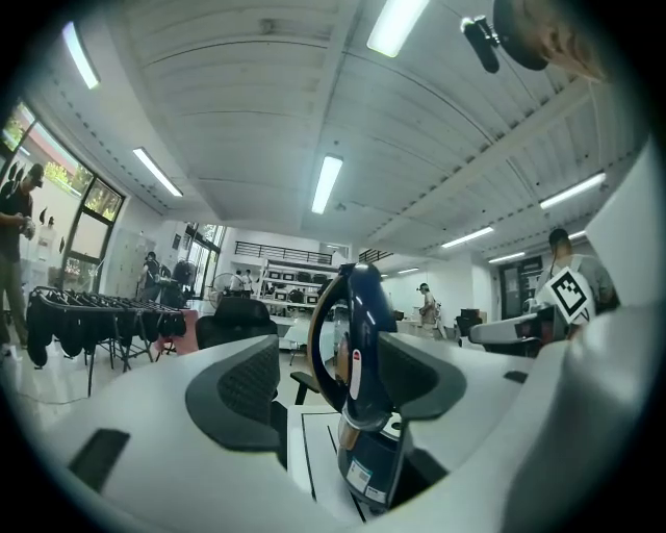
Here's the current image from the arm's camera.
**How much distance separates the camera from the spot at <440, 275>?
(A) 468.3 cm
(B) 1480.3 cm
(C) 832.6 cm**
(A) 468.3 cm

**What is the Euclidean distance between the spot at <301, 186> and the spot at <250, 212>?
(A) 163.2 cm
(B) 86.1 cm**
(A) 163.2 cm

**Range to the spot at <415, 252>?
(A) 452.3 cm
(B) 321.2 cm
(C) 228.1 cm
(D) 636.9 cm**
(A) 452.3 cm

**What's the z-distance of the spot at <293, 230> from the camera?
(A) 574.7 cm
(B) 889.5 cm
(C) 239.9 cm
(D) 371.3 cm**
(D) 371.3 cm

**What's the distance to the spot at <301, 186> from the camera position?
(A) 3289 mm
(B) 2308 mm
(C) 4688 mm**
(B) 2308 mm

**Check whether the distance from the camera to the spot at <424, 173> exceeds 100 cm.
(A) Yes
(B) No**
(A) Yes

